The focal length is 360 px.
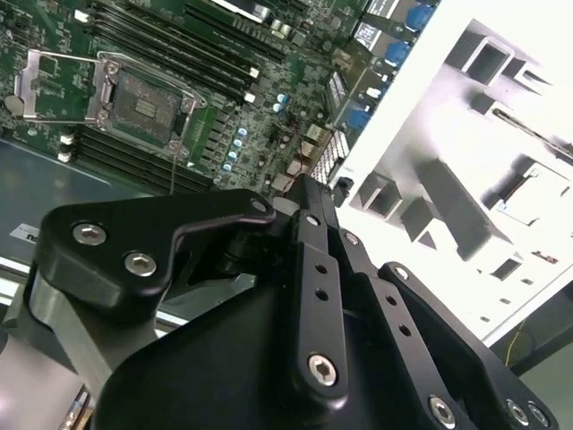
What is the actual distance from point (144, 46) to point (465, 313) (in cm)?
50.5

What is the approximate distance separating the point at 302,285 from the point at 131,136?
324 mm

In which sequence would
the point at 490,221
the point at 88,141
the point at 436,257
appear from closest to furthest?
the point at 490,221 < the point at 88,141 < the point at 436,257

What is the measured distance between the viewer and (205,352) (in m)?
0.064

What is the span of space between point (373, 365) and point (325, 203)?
0.253 ft

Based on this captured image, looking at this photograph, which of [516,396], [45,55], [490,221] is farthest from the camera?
[45,55]

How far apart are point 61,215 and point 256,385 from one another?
0.170ft

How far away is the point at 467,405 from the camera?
3.33 inches

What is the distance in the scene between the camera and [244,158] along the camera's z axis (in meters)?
0.360

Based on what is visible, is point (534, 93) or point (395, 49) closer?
point (395, 49)

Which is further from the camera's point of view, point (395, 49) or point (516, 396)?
point (395, 49)

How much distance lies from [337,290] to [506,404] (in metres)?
0.044

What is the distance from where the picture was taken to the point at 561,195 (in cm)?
36.7

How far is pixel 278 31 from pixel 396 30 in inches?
3.26

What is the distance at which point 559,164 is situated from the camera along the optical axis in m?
0.363

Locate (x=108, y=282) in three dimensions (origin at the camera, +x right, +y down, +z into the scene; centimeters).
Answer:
(-3.2, 1.3, 6.5)

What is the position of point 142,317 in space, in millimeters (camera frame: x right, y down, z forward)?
(-28, 21, 70)

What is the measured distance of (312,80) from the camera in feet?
1.043

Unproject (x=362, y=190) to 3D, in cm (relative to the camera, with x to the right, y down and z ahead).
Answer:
(8.2, -2.4, 37.8)

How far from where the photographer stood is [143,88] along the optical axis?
12.75 inches

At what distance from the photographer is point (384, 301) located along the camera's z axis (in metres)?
0.090

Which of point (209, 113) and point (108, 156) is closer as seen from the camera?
point (209, 113)

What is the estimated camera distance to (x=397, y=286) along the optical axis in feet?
0.361
